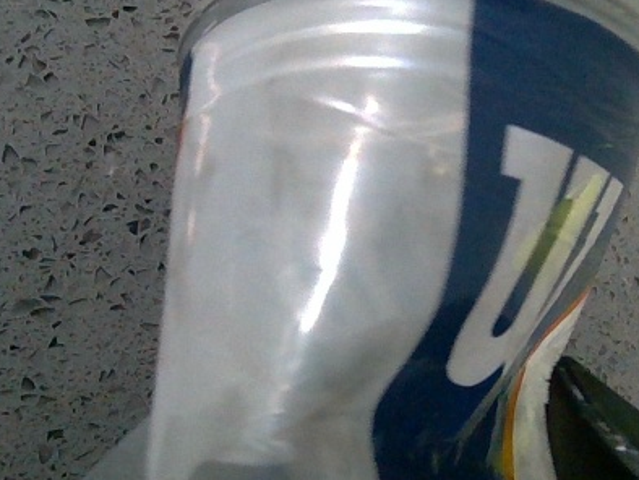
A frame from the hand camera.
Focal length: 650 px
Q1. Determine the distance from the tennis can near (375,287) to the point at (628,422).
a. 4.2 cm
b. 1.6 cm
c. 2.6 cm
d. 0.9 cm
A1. a. 4.2 cm

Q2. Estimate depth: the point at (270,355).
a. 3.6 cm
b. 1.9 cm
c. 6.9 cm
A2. c. 6.9 cm

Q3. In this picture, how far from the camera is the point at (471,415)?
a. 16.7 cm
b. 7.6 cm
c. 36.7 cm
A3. b. 7.6 cm

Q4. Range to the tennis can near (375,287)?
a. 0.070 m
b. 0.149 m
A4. a. 0.070 m

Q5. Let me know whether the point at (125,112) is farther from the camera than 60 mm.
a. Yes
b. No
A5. a. Yes

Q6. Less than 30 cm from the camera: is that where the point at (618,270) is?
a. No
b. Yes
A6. b. Yes

